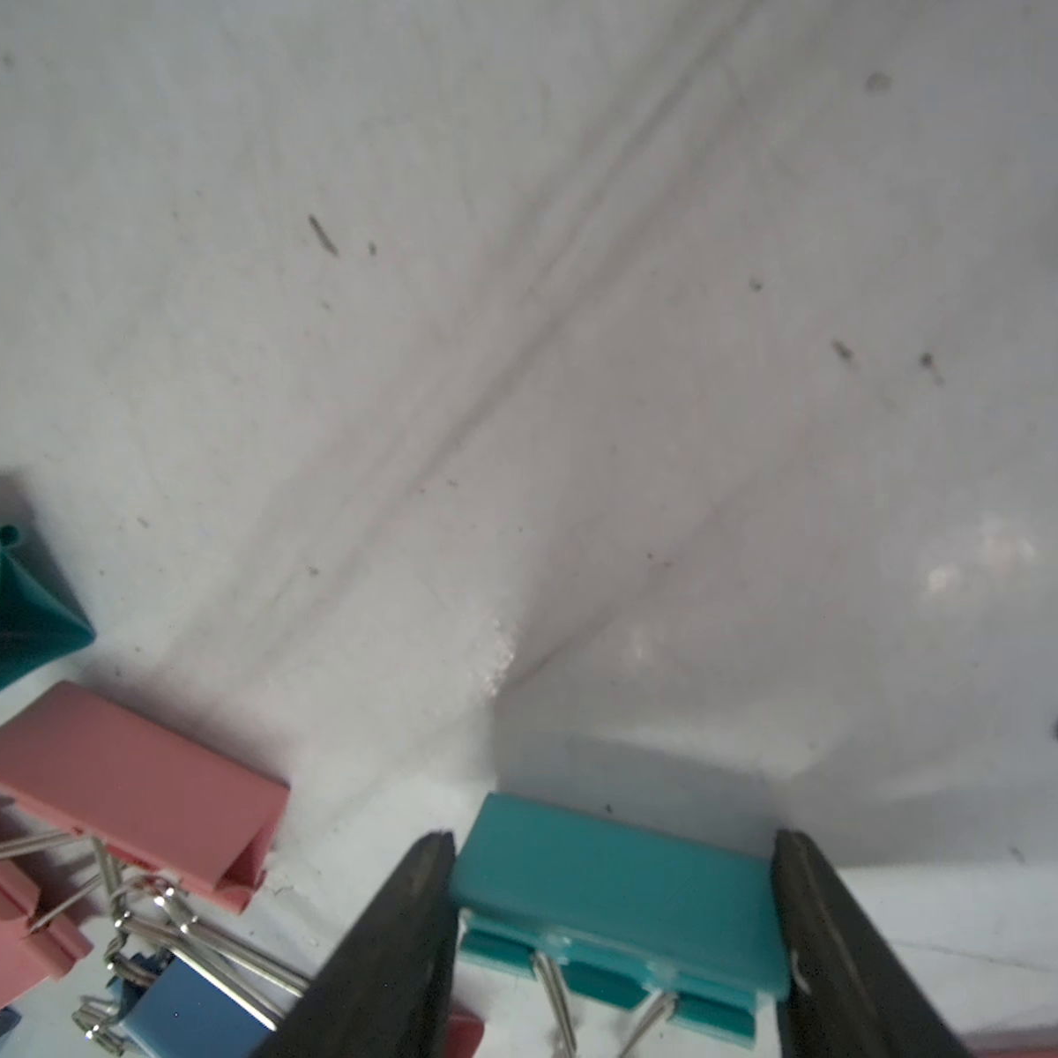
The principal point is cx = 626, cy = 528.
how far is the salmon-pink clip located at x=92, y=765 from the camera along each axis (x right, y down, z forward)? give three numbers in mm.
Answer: -93, 39, 105
